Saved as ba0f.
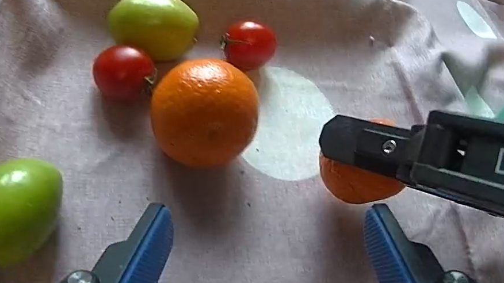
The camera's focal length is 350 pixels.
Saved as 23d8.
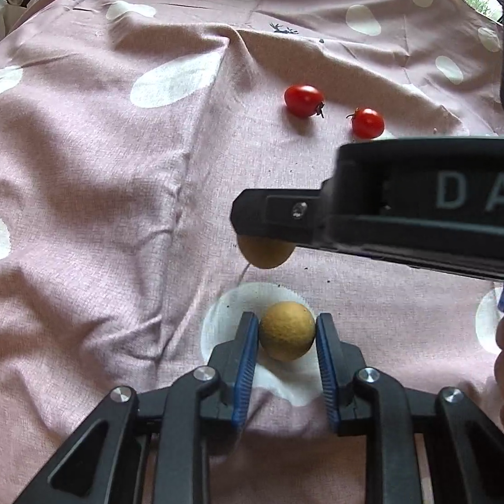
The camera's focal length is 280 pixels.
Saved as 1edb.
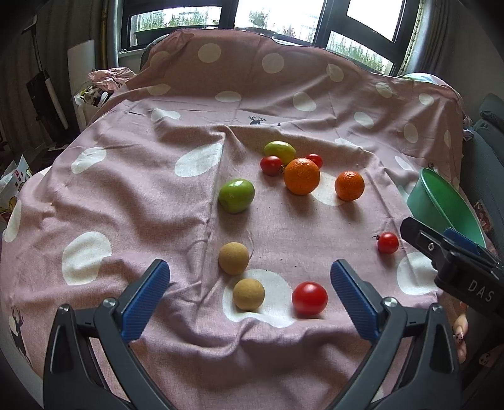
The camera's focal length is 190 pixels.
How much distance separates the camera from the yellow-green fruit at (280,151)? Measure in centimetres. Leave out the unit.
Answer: 26.1
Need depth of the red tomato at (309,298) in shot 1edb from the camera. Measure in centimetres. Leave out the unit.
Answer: 13.4
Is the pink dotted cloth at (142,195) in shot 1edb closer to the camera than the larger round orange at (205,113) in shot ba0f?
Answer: no
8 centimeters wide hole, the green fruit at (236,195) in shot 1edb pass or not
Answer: yes
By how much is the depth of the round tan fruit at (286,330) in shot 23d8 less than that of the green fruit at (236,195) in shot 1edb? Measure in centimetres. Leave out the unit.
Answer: 8.3
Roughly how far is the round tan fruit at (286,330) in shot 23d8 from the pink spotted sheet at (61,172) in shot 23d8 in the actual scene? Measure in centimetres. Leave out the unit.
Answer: 14.1
